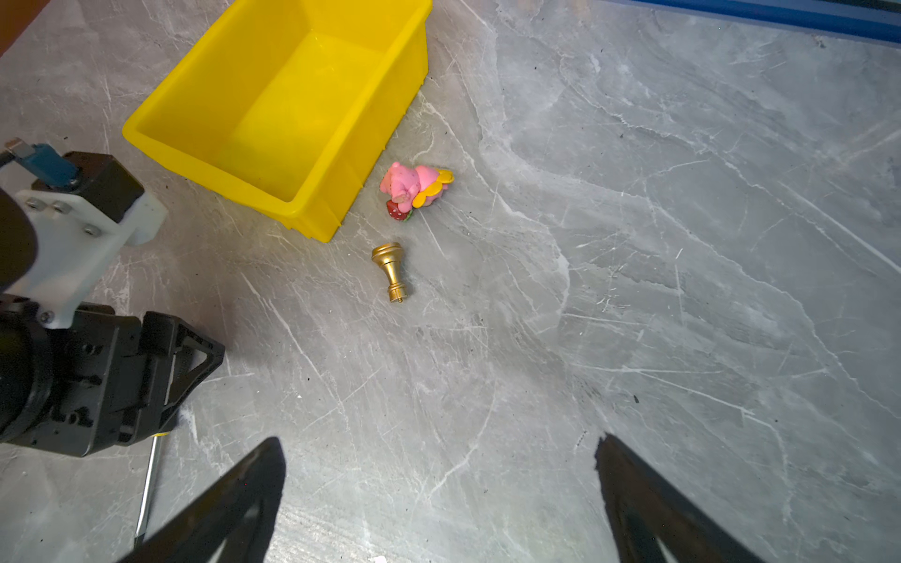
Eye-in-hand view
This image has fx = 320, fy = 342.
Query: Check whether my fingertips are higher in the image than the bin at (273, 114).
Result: no
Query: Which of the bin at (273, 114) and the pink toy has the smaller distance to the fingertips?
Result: the pink toy
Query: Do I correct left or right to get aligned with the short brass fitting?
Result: left
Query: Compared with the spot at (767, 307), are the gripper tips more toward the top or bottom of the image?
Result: bottom
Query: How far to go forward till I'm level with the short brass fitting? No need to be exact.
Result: 19 cm
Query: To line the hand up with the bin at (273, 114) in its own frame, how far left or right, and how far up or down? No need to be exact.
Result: 18 cm to the left, 8 cm up
